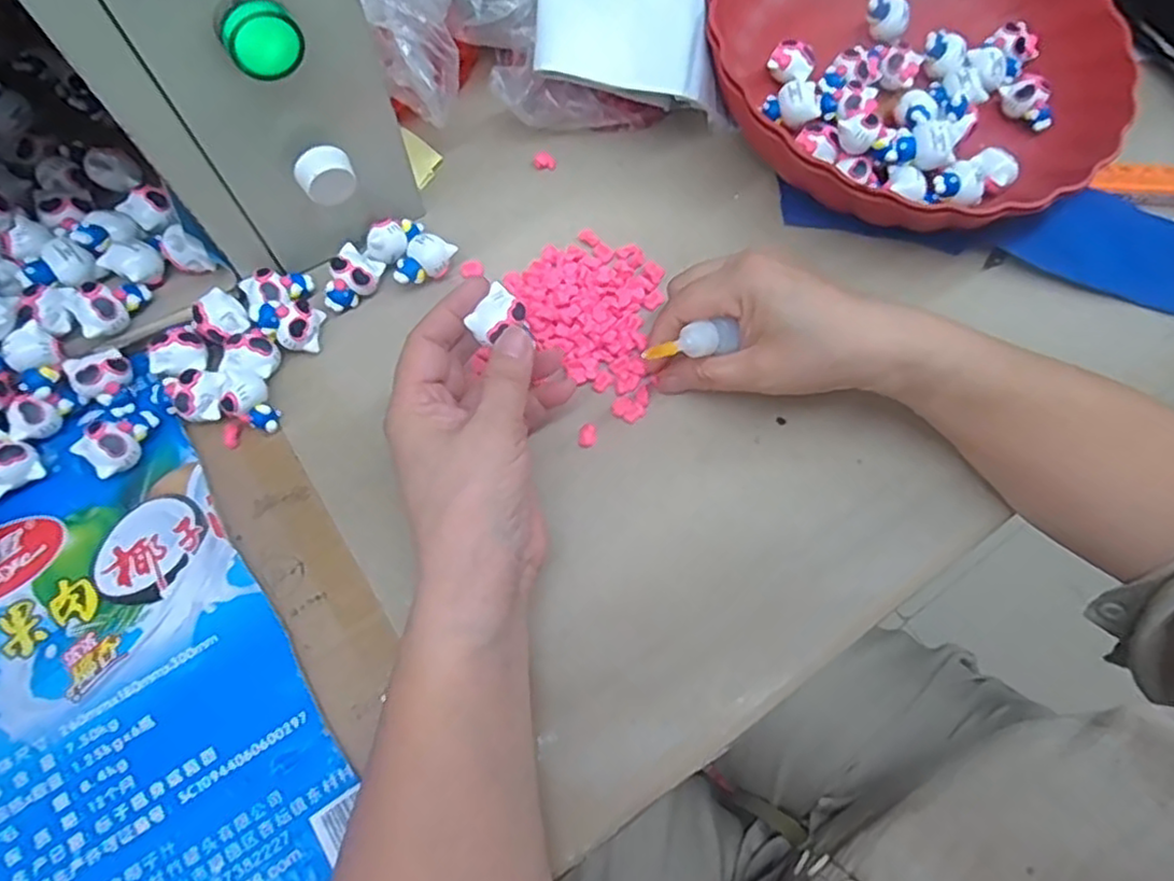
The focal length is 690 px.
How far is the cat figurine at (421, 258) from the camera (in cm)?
38.2
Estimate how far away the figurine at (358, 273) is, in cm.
37.5
